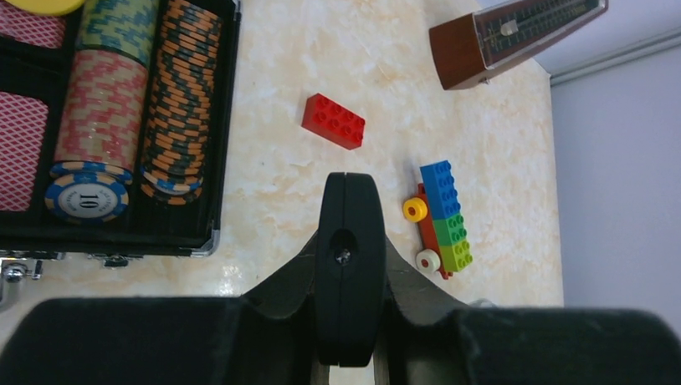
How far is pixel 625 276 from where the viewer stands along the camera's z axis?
2.267 ft

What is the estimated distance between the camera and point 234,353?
0.042m

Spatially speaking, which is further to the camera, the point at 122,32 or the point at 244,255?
the point at 244,255

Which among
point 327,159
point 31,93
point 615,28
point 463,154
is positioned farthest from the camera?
point 615,28

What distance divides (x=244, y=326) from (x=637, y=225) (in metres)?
0.884

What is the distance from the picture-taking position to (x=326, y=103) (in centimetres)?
34.9

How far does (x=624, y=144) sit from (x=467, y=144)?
446 millimetres

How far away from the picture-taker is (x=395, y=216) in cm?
42.3

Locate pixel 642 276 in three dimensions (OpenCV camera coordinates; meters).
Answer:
(0.579, 0.161, 0.671)

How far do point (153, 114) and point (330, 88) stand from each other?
0.192 m

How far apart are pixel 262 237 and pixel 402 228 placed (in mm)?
183

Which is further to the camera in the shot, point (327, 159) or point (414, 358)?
point (327, 159)

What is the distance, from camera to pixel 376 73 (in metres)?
0.434

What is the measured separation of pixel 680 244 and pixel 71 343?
34.98 inches

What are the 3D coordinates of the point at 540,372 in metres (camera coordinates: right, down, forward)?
(0.017, 0.015, 0.030)

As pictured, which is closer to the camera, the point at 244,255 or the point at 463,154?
the point at 244,255

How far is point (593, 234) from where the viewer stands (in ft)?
2.450

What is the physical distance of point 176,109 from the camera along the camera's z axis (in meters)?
0.240

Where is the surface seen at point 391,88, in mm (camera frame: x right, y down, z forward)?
(63, -131, 448)

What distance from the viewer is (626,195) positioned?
2.344ft

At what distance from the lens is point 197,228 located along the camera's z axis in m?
0.248

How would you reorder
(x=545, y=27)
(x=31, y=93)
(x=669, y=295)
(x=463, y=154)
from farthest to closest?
(x=669, y=295) > (x=463, y=154) > (x=545, y=27) > (x=31, y=93)

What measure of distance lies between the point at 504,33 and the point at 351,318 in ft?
1.619
